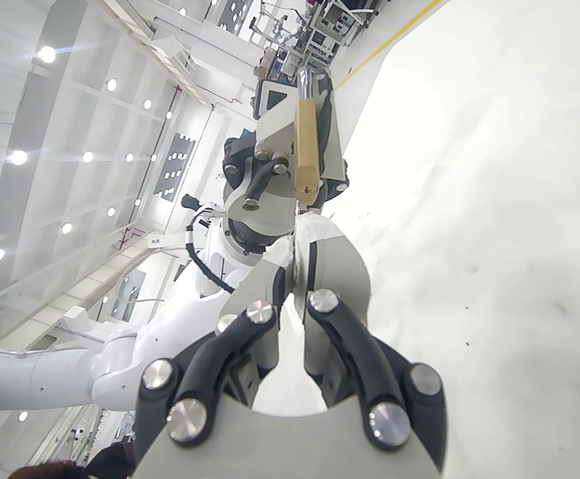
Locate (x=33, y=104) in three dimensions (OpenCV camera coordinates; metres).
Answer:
(-3.559, -1.875, 3.355)

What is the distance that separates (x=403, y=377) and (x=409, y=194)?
0.290 metres

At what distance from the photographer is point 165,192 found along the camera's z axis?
6.481 meters

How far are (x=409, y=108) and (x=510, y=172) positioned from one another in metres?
0.243

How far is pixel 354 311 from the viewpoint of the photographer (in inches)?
4.30

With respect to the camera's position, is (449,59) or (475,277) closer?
(475,277)

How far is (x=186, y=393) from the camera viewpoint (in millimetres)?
74

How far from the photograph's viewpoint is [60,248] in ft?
15.598

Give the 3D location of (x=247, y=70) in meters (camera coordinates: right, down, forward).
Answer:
(-0.876, -3.524, 5.481)

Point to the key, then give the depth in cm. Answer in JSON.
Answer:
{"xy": [298, 273], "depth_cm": 13.1}

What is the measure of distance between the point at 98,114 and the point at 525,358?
234.70 inches

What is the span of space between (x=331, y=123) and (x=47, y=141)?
5.215 meters

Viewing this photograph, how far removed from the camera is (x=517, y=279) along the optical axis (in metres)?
0.185

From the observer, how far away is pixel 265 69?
5.435 m

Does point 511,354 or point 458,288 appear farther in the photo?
point 458,288

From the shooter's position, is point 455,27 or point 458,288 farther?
point 455,27

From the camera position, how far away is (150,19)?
14.666 feet

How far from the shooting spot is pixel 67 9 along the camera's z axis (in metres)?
3.404
